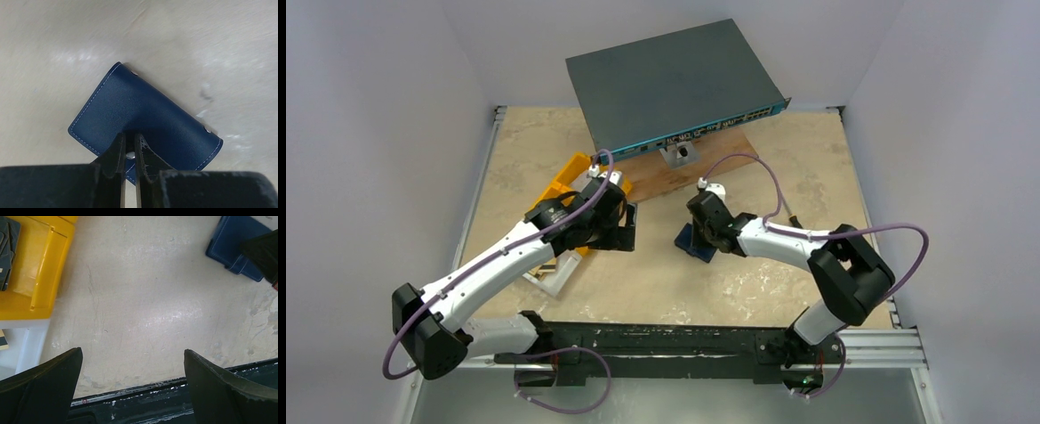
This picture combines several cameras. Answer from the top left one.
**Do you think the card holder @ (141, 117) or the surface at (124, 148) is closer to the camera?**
The surface at (124, 148)

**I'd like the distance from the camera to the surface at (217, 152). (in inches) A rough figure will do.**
Approx. 6in

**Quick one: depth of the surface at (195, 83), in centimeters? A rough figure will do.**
Approx. 15cm

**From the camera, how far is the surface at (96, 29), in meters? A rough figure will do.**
Approx. 0.16m

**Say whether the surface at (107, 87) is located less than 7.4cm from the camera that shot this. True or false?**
False

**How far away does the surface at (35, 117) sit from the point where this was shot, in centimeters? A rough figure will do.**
Approx. 18cm

